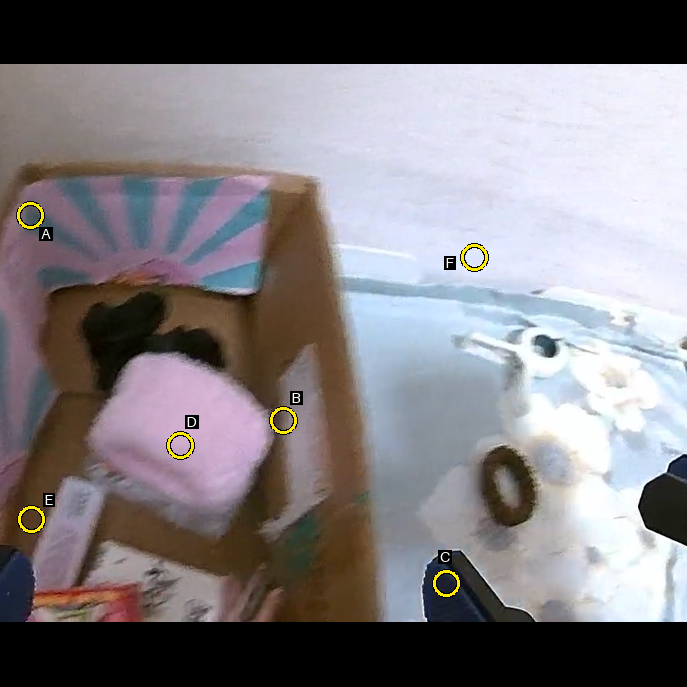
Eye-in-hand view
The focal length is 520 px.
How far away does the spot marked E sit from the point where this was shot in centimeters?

21.3 centimeters, roughly.

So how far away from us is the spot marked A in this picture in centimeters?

It's 24.4 centimeters away.

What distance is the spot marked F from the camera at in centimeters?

Maybe 42.3 centimeters.

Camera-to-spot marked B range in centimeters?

25.5 centimeters or so.

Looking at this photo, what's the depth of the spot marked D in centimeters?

The depth is 21.4 centimeters.

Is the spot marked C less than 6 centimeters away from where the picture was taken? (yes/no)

No

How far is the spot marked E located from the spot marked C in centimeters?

Approximately 21.5 centimeters.

